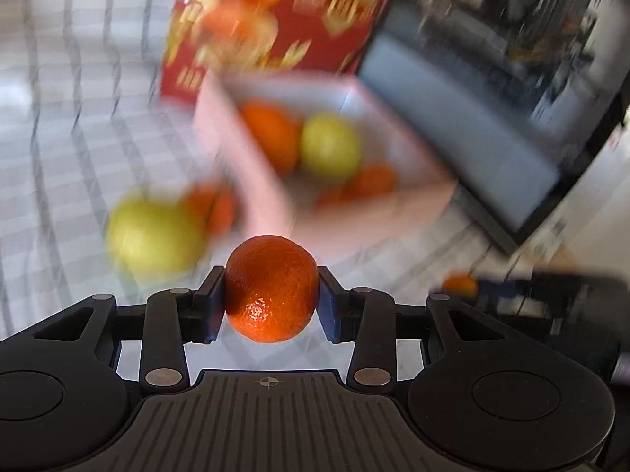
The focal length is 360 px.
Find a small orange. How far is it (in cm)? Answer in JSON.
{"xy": [271, 289], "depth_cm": 12.4}
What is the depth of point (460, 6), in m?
0.380
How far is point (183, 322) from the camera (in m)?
0.093
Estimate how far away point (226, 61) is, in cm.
37.0
